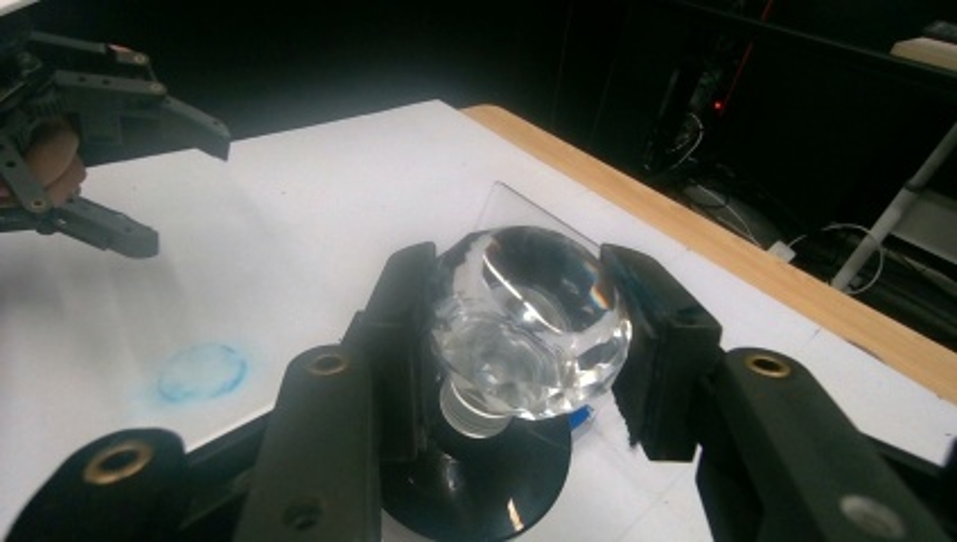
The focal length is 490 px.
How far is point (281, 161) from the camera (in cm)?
50.1
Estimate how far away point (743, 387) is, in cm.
6.5
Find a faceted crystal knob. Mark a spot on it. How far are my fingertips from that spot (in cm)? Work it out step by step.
Where the fingertips would meet: pixel (516, 299), depth ≈ 11.2 cm
Faceted crystal knob: pixel (529, 324), depth ≈ 8.5 cm
Forward = object depth - fingertip depth = 8.5 - 11.2 = -2.7 cm
Right of the fingertips ≈ 0.0 cm
Down from the fingertips ≈ 0.3 cm
Distance = √(forward² + right² + down²) = √((-2.7)² + 0.0² + 0.3²) = 2.7 cm
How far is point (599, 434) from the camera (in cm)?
29.0
